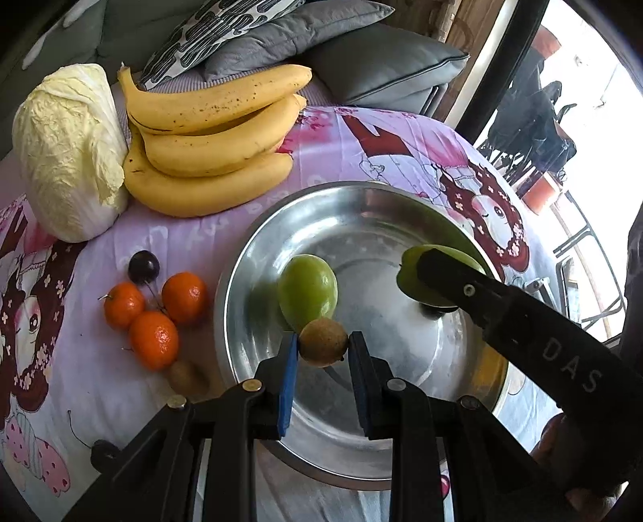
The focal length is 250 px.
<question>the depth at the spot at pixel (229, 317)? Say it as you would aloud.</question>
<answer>Fourteen centimetres</answer>
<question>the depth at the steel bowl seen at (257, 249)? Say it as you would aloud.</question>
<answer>Seventeen centimetres</answer>
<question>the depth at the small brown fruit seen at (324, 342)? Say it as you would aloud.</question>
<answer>Eleven centimetres</answer>
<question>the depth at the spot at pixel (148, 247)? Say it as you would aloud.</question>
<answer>Eighteen centimetres</answer>
